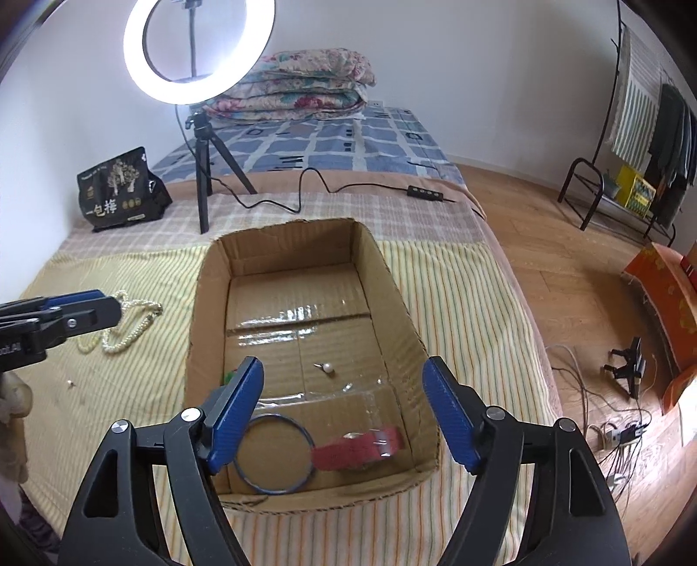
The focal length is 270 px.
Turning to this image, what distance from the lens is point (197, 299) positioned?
0.21 meters

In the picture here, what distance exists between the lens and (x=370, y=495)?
123 millimetres

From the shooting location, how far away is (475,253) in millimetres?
342

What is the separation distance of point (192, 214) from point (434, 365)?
1.579 feet

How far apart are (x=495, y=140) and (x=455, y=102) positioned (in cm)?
36.3

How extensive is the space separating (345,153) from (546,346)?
0.80 m

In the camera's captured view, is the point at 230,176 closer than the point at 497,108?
Yes

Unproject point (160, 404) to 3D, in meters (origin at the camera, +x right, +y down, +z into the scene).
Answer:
(-0.181, 0.113, 0.203)

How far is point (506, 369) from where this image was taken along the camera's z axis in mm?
233

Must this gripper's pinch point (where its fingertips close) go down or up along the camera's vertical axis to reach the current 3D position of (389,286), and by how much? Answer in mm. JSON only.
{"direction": "up", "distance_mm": 39}

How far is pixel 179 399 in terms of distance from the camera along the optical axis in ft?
0.68

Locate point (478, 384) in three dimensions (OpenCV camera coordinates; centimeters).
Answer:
(13.1, 9.2, 22.5)

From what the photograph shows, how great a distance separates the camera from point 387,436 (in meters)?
0.15

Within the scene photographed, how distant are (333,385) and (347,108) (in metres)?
1.06

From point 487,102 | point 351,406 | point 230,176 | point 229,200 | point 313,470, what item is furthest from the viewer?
point 487,102

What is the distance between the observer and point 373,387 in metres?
0.22

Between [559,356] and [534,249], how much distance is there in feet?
1.69

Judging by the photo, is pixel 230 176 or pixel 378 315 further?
pixel 230 176

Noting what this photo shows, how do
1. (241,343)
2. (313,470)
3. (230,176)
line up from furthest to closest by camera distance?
(230,176) → (241,343) → (313,470)

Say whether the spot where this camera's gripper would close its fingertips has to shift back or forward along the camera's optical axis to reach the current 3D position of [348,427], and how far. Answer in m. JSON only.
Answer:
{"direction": "forward", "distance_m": 0.069}

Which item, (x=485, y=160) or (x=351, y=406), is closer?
(x=351, y=406)

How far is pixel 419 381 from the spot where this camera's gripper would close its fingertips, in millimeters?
89

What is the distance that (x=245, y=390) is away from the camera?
0.299 feet

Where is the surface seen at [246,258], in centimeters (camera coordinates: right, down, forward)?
(-11.2, -3.6, 29.6)

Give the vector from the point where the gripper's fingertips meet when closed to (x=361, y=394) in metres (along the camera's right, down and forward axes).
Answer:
(0.014, 0.053, 0.088)

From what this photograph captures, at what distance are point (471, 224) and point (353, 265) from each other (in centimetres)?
22.7

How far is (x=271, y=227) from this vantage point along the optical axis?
0.916 feet
